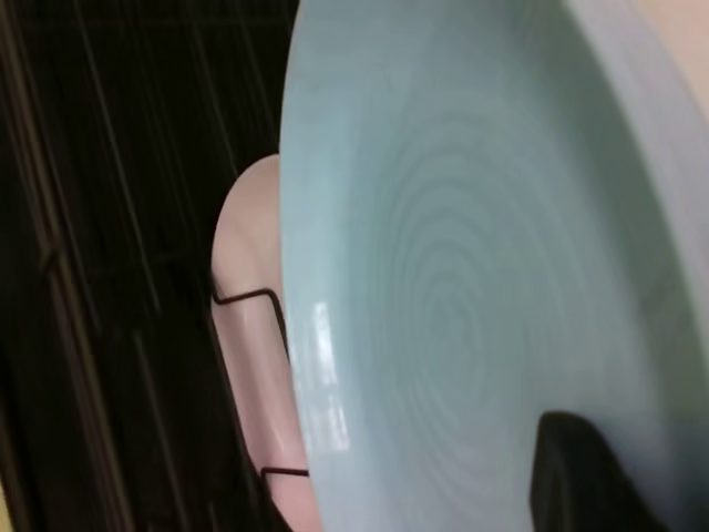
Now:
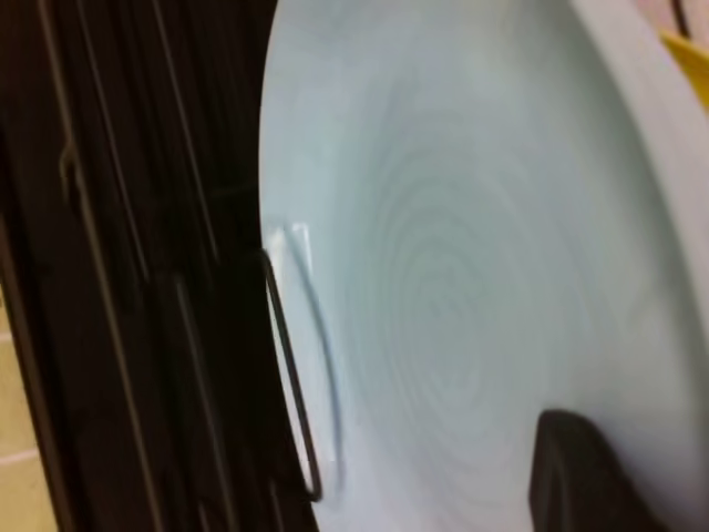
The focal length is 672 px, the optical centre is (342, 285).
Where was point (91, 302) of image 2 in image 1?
[55, 353]
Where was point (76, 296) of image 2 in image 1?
[43, 349]
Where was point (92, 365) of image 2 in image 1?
[57, 408]
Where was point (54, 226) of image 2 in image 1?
[23, 289]
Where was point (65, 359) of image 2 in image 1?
[34, 404]
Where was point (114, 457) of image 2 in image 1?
[78, 488]
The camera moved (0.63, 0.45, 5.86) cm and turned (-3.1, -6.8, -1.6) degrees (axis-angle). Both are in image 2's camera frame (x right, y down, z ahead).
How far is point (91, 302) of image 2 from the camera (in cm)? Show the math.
In image 1: (55, 353)
Lens distortion: small
Without the rotation = (55, 353) rotated by (3.1, 6.8, 1.6) degrees = (145, 308)
Disparity in x = 145 - 91 = 54 px
Pixels from centre = 145 - 342 = -197 px
Depth = (focal length * move right - pixels from centre * move ahead) / disparity = (672 * 0.63 - (-197) * 5.86) / 54 = (423.36 - (-1154.42)) / 54 = 1577.78 / 54 = 29.2 cm
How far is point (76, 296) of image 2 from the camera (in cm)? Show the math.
In image 1: (43, 349)
Lens distortion: small
Without the rotation = (43, 349) rotated by (3.1, 6.8, 1.6) degrees = (134, 304)
Disparity in x = 134 - 76 = 58 px
Pixels from centre = 134 - 342 = -208 px
Depth = (focal length * move right - pixels from centre * move ahead) / disparity = (672 * 0.63 - (-208) * 5.86) / 58 = (423.36 - (-1218.88)) / 58 = 1642.24 / 58 = 28.3 cm
